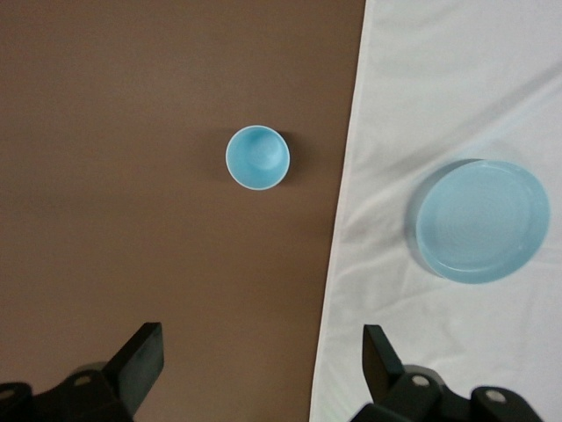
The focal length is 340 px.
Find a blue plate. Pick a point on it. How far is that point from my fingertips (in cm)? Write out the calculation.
Where the fingertips would meet: pixel (262, 343), depth ≈ 16.4 cm
Blue plate: pixel (480, 220), depth ≈ 49.6 cm
Forward = object depth − fingertip depth = 49.6 − 16.4 = 33.2 cm
Right of the fingertips ≈ 30.0 cm
Down from the fingertips ≈ -5.4 cm
Distance = √(forward² + right² + down²) = √(33.2² + 30.0² + (-5.4)²) = 45.1 cm
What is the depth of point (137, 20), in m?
0.450
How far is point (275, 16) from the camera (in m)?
0.441
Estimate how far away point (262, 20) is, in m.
0.443
